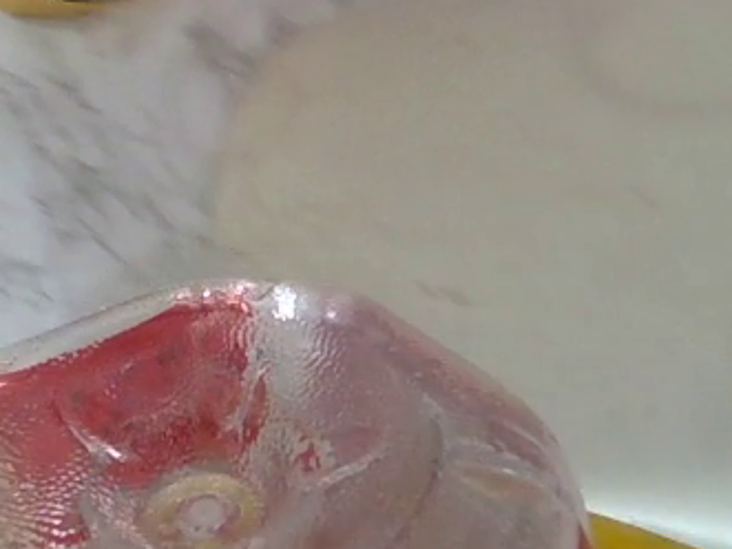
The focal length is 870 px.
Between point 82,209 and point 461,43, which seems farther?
point 82,209

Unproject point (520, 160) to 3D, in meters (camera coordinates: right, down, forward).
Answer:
(0.044, -0.033, 0.265)

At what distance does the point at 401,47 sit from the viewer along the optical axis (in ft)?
1.041

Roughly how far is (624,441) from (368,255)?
10.0 cm

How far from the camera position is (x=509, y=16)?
0.286m

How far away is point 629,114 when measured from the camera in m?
0.245

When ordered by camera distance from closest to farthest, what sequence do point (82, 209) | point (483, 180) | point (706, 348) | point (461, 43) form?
point (706, 348)
point (483, 180)
point (461, 43)
point (82, 209)

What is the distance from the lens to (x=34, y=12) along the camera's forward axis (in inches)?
11.64

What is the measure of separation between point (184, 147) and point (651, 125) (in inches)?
7.60

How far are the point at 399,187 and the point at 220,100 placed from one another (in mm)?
121

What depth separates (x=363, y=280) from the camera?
0.305m

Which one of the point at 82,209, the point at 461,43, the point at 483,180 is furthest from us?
the point at 82,209

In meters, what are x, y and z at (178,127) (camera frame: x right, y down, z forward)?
(-0.079, -0.062, 0.358)

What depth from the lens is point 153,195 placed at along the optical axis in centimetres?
34.7

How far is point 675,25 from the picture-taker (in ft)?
0.796

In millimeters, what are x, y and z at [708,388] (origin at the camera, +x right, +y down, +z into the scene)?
(88, 30, 241)

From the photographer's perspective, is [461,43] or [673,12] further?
[461,43]

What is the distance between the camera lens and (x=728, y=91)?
22.8cm

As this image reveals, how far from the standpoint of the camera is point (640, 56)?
0.809 ft

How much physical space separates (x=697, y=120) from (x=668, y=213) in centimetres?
2.4

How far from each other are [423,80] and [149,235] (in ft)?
0.411

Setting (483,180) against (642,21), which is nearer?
(642,21)

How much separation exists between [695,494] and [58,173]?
0.236m
